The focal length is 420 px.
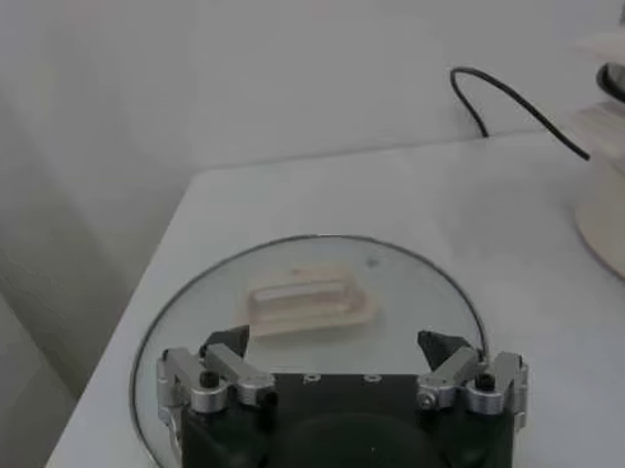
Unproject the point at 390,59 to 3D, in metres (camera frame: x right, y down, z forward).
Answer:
(0.107, -0.241, 0.577)

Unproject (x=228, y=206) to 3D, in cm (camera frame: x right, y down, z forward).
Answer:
(-10.9, -3.5, 54.2)

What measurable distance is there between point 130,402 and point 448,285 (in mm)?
274

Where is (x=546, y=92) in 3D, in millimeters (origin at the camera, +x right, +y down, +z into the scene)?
(343, -208, 610)

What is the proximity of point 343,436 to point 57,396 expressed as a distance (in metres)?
0.762

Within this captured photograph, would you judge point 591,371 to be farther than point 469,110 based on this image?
No

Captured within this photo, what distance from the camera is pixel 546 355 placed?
0.997 feet

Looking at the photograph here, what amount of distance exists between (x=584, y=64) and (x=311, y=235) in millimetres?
477

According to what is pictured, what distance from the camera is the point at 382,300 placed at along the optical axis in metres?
0.365

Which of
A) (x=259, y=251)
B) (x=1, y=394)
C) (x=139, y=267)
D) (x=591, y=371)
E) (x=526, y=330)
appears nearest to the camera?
(x=591, y=371)

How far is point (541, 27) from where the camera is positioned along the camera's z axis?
561 mm

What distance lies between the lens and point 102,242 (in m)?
0.717

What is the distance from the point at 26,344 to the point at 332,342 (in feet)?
1.871

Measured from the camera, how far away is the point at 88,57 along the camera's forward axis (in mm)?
561

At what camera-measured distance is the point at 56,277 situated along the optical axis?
754mm

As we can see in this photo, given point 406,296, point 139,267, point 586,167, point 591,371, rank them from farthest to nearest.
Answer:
point 139,267
point 586,167
point 406,296
point 591,371

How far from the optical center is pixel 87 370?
2.901ft

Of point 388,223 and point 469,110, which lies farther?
point 469,110

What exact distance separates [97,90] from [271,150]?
257 mm

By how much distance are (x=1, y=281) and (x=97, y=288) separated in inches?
6.70

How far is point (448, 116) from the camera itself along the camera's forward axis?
62.4 centimetres

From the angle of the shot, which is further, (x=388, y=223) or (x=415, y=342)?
(x=388, y=223)

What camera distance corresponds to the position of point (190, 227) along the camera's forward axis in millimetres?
513
